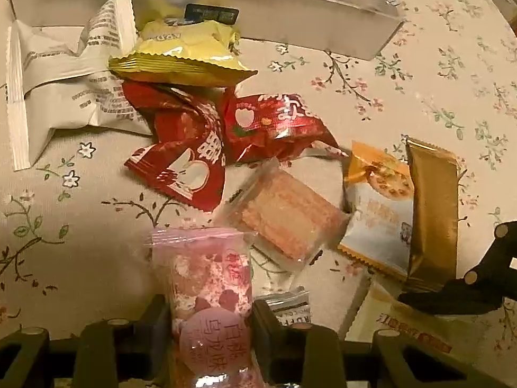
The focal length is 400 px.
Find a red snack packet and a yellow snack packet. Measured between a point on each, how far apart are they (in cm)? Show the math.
Red snack packet: at (184, 165), depth ≈ 17.3 cm
Yellow snack packet: at (175, 51), depth ≈ 16.3 cm
Gap across the image ≈ 5.1 cm
Depth gap = 17.3 - 16.3 = 1.0 cm
Straight-line distance = sqrt(gap across the image^2 + depth gap^2) = sqrt(5.1^2 + 1.0^2) = 5.2 cm
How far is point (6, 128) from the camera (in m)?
0.185
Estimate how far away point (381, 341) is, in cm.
8.6
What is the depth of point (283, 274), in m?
0.189
